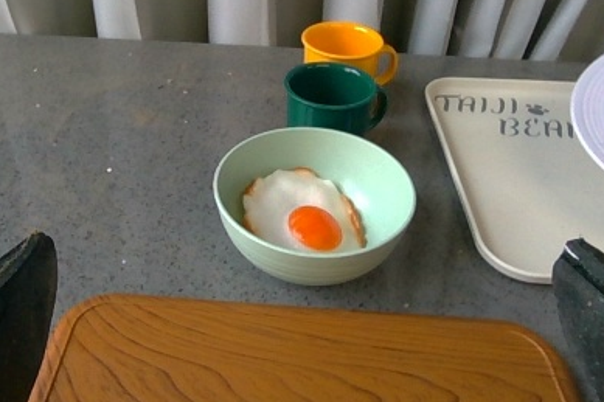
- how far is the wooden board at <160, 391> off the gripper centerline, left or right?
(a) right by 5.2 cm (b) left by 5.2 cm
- (b)
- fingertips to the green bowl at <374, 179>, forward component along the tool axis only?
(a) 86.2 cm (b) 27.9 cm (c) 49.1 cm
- (b)
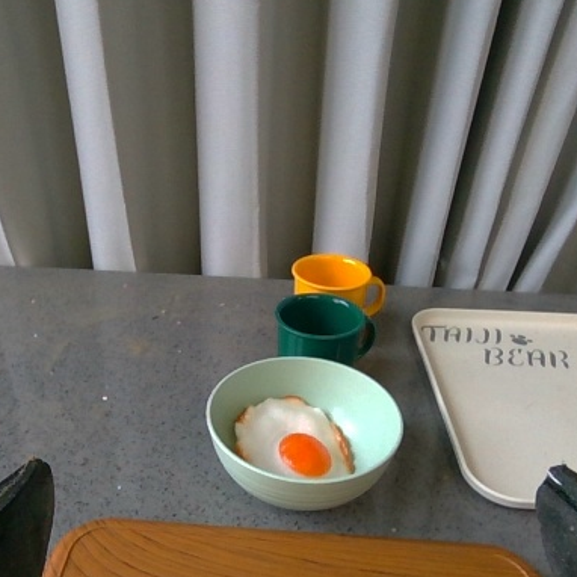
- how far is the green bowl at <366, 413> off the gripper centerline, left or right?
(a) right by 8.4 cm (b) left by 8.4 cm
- (a)
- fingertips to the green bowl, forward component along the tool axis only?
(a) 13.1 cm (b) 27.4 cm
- (b)
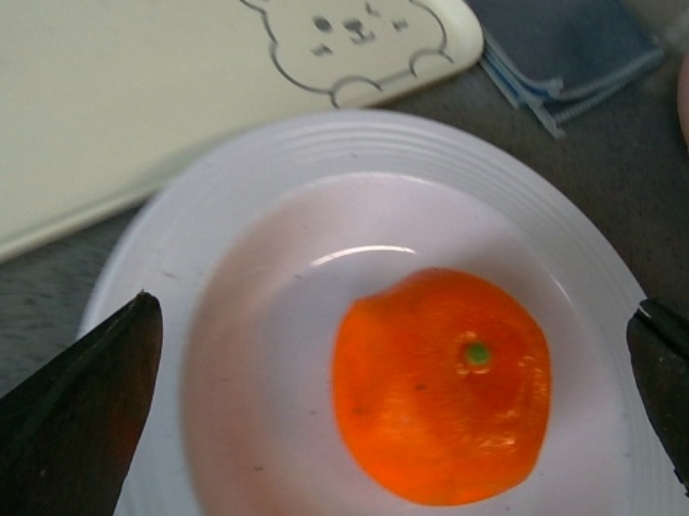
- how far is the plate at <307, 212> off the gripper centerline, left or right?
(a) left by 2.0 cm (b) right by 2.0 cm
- (a)
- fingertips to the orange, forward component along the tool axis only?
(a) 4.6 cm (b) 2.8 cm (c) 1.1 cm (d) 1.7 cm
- (a)
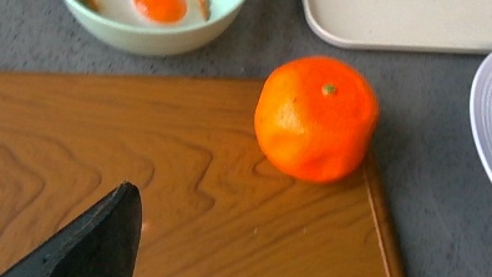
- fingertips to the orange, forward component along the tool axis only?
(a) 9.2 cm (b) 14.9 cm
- (b)
